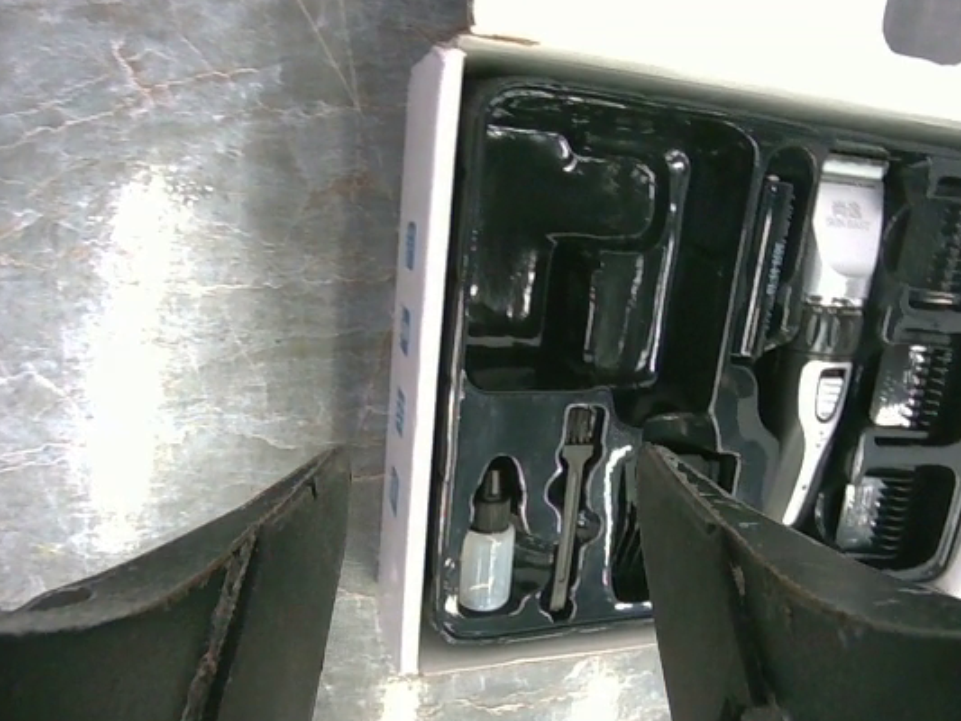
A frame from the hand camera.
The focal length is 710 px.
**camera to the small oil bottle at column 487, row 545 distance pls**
249 mm

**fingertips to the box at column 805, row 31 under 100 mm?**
no

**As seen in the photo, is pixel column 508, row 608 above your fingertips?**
no

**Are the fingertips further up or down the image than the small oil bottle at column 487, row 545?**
up

